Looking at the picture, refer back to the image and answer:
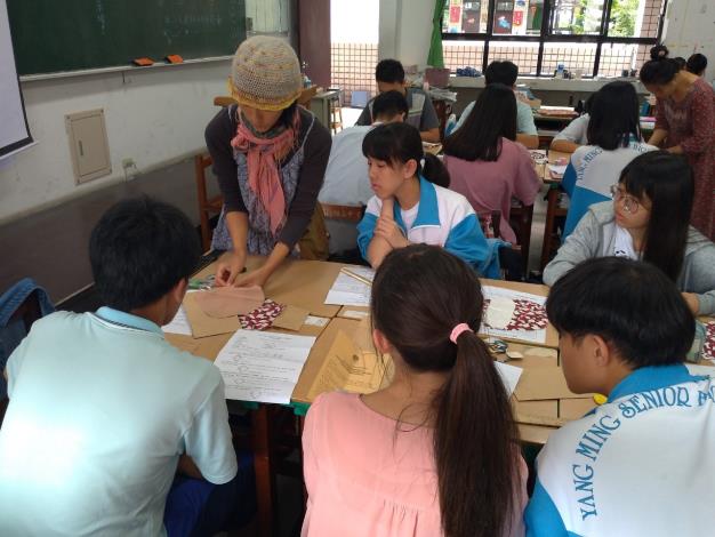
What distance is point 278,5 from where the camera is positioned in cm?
593

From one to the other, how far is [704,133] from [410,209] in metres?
2.39

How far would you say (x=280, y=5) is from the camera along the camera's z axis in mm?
5973

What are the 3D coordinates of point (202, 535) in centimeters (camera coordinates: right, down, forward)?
(-35, 60, 129)

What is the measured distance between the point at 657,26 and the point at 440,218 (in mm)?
6390

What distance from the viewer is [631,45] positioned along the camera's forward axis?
6988 mm

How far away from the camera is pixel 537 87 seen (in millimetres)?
7035

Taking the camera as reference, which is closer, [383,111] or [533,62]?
[383,111]

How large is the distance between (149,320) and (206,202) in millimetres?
2306

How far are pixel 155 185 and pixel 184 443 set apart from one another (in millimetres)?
3094

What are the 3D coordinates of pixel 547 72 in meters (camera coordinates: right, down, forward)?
(2.43, -2.51, 7.34)

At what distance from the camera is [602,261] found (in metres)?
1.08

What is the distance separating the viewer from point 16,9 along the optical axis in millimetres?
2865

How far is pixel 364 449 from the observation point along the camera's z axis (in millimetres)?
873

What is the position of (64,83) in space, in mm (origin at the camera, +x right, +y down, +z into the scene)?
(-1677, -1056, 3285)

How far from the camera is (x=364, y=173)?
2.82m

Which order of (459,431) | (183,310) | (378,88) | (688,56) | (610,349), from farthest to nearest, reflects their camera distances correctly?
(688,56) > (378,88) > (183,310) > (610,349) > (459,431)

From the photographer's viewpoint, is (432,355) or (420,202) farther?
(420,202)

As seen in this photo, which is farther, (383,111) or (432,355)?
(383,111)

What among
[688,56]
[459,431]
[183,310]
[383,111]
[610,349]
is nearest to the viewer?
[459,431]

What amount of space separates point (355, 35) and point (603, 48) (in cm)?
374

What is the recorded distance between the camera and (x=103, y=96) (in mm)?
3609

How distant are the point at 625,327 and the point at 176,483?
99cm
